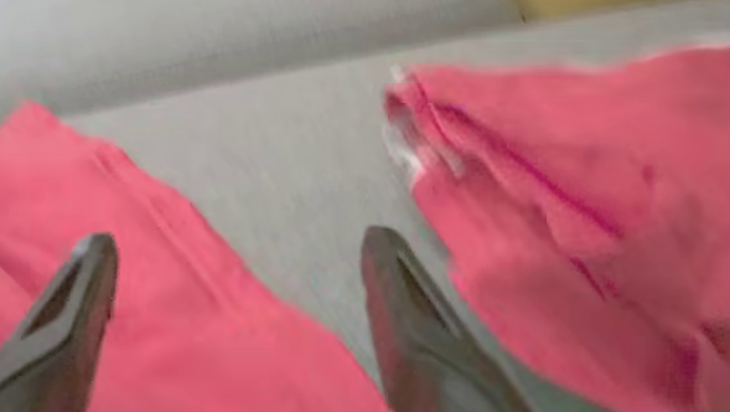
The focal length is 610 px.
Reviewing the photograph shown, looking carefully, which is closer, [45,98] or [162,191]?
[162,191]

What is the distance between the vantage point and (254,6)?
0.505 meters

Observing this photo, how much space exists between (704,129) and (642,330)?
0.233 feet

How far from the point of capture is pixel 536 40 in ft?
1.224

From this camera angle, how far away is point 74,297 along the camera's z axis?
0.084 metres

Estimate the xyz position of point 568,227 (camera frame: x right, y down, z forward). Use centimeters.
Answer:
(4.3, 0.5, 14.6)

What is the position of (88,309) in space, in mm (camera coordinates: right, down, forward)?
(-40, 15, 84)

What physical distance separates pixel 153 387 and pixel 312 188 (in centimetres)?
10.7

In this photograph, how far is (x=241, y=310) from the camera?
0.182m

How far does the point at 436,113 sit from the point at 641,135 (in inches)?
2.21

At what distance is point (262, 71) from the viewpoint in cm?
49.4

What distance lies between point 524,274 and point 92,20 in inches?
18.76

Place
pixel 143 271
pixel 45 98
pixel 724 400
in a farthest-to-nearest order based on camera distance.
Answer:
pixel 45 98 > pixel 143 271 > pixel 724 400

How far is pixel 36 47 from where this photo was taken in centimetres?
48.4

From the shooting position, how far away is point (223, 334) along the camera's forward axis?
17.4 cm

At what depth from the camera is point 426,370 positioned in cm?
8.1

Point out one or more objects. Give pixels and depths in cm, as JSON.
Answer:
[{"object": "grey seat cushion", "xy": [279, 139], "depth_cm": 27.7}]
